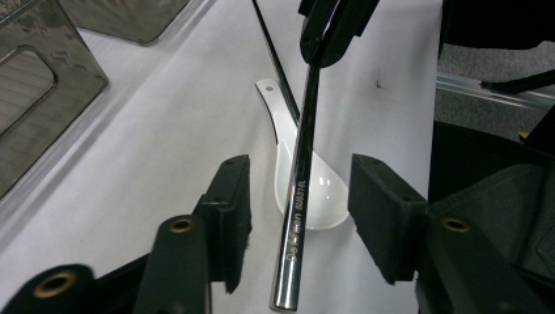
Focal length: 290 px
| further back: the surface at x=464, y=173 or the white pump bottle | not in this picture |
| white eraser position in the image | no white eraser in this image |
